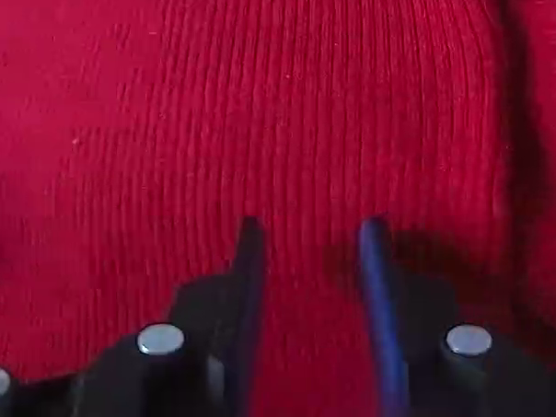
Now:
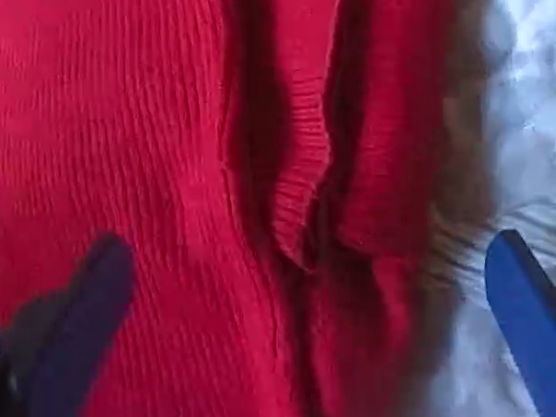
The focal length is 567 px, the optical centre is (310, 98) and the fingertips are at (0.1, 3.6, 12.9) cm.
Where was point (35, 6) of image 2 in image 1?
out of view
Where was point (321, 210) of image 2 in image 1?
out of view
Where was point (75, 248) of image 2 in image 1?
[214, 261]
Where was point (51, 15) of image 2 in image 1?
out of view
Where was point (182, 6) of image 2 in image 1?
[422, 29]
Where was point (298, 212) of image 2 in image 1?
out of view
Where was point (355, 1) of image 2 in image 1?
out of view
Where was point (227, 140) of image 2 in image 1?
[498, 185]
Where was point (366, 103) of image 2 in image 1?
out of view
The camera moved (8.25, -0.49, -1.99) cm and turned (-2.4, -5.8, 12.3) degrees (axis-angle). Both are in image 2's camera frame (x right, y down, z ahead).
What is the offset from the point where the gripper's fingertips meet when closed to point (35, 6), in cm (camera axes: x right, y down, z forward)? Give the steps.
Same point in image 1: out of view, so can't triangulate
Estimated depth ≈ 20.8 cm
Right of the camera ≈ -11.1 cm
Down from the camera ≈ -3.7 cm
From the fingertips = (right, down, depth) − fingertips = (-11.1, -3.7, 20.8) − (0.1, 3.6, 12.9) = (-11.2, -7.3, 7.9) cm
Would closing now pinch that exact spot? no
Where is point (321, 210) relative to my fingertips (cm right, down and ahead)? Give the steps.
Same point in image 1: out of view, so can't triangulate
Estimated depth ≈ 14.0 cm
Right of the camera = (x − centre x) × depth ÷ focal length = (321 − 310) × 14.0 ÷ 567 = 0.3 cm
Down from the camera = (y − centre y) × depth ÷ focal length = (210 − 98) × 14.0 ÷ 567 = 2.8 cm
From the fingertips = (right, down, depth) − fingertips = (0.3, 2.8, 14.0) − (0.1, 3.6, 12.9) = (0.2, -0.8, 1.1) cm
Would closing now pinch that exact spot? maybe
